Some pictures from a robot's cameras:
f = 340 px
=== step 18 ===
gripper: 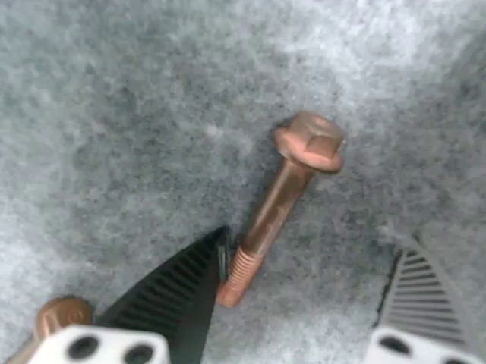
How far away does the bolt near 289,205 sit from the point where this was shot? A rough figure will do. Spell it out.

eleven centimetres

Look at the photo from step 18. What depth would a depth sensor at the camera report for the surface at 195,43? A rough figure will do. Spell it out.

nine centimetres

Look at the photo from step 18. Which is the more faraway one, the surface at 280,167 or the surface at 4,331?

the surface at 4,331

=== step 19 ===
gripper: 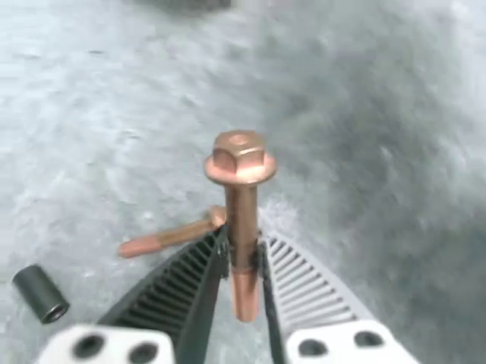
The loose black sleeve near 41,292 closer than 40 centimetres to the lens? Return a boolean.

true

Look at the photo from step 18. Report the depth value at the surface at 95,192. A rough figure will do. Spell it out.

twelve centimetres

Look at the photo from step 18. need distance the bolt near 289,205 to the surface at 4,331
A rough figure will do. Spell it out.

fourteen centimetres

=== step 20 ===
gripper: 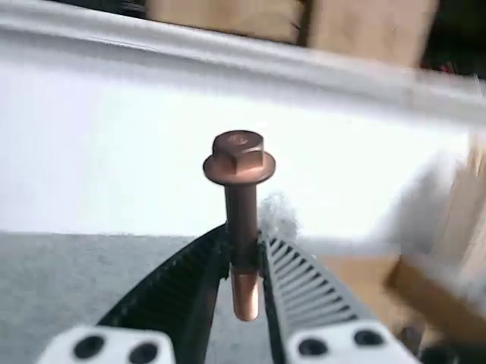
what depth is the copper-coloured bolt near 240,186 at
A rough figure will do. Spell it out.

eleven centimetres

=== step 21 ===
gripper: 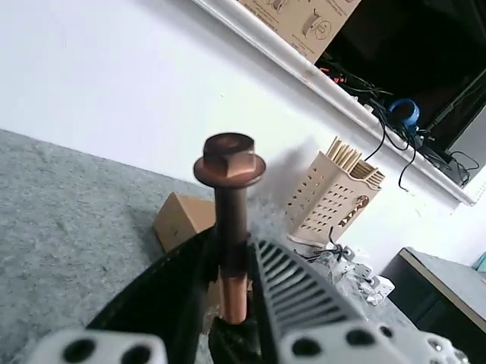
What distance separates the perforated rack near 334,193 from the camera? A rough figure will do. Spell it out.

sixty centimetres

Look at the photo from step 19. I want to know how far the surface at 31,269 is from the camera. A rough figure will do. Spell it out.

twenty-two centimetres

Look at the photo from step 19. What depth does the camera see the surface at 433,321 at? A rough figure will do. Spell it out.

seventeen centimetres

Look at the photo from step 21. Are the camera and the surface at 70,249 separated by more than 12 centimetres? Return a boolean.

true

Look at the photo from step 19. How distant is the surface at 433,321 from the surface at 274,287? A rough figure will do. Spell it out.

twelve centimetres

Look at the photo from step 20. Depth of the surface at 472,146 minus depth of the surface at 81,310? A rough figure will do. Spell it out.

twenty-six centimetres

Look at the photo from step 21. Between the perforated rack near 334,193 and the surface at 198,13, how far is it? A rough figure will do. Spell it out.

thirty-six centimetres

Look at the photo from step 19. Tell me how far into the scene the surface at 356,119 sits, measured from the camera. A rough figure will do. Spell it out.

twenty centimetres

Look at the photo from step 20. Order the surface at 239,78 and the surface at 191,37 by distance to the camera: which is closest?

the surface at 191,37

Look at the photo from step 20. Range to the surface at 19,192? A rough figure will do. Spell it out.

forty-one centimetres

